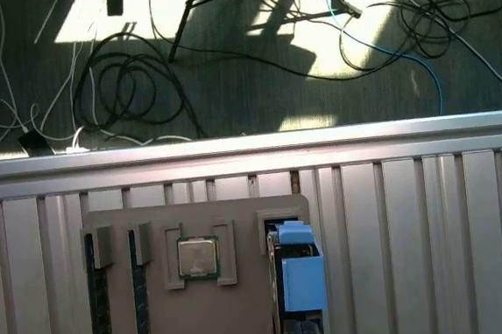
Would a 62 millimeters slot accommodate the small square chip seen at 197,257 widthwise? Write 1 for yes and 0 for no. 1
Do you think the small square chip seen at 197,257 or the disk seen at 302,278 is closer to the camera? The nearer one is the disk.
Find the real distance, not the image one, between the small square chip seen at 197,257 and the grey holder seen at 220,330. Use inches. roughly 3 inches
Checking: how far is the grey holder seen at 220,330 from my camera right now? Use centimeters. Maybe 32 centimeters.
